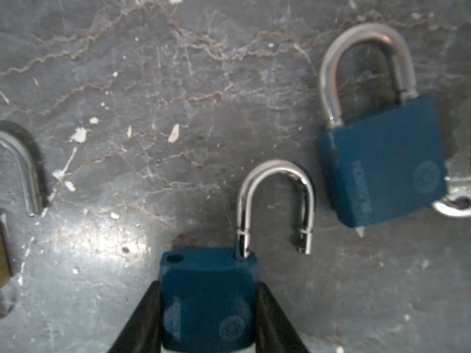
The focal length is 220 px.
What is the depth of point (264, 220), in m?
0.09
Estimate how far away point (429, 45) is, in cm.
8.2
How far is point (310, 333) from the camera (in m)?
0.10
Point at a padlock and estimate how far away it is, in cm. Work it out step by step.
Location: (383, 152)
Edge pixels: (359, 25), (394, 218)
Apparent span = √((394 - 359)² + (218 - 25)²) = 196 px
Actual span ≈ 6.3 cm
Depth = focal length · actual span / apparent span = 220 · 6.3 / 196 = 7.1 cm
